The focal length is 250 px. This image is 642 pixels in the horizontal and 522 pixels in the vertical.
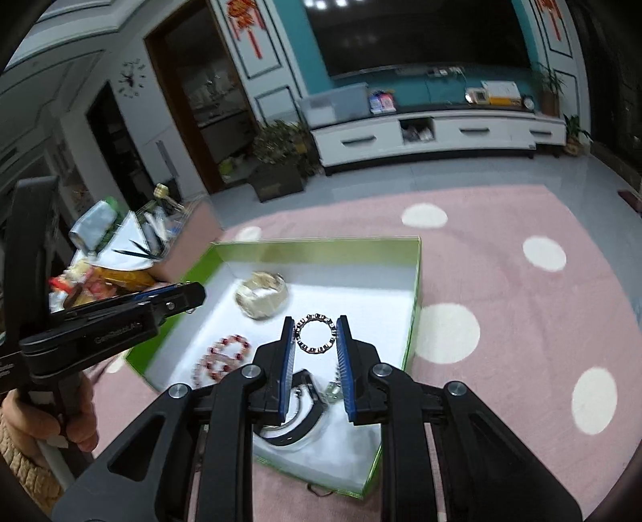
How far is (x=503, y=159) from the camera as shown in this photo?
4.323ft

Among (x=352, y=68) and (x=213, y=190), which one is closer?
(x=352, y=68)

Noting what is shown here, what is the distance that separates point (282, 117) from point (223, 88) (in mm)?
2385

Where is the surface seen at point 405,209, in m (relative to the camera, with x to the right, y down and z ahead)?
(0.144, -0.085, 0.383)

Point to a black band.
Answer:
[299,426]

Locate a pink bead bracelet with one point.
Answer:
[223, 357]

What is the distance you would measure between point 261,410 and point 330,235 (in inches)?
13.42

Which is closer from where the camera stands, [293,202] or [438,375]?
[438,375]

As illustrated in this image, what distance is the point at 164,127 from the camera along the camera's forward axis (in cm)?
199.5

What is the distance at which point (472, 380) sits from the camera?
0.531 feet

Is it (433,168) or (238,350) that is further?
(433,168)

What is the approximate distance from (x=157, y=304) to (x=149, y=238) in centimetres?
37.9

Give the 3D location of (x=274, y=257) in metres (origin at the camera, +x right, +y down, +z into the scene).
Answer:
(-0.053, -0.005, 0.299)

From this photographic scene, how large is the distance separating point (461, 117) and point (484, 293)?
1.611m

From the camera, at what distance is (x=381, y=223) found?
37.3 centimetres

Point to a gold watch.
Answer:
(263, 295)

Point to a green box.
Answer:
(415, 281)

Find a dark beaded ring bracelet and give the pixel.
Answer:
[315, 333]

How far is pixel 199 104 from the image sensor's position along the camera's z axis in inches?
120.98

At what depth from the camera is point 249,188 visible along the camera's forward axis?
2.238 metres

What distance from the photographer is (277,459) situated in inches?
6.21

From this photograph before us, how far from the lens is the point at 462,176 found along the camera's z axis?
4.211 ft
